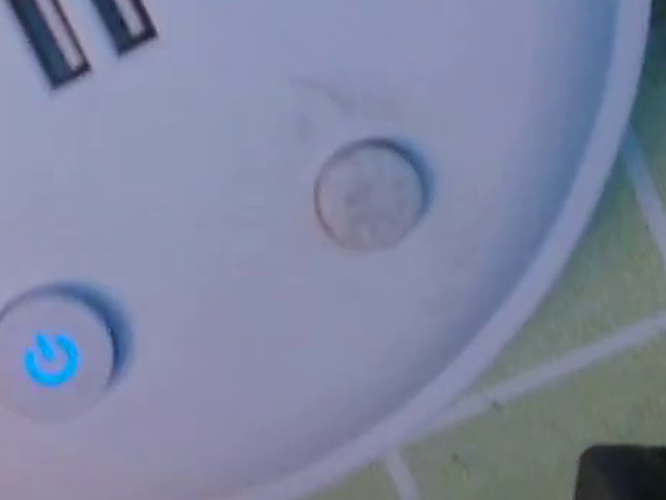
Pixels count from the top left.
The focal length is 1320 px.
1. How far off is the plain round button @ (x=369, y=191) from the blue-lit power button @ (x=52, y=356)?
around 0.04 metres
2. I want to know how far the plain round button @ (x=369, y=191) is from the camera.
around 0.15 metres
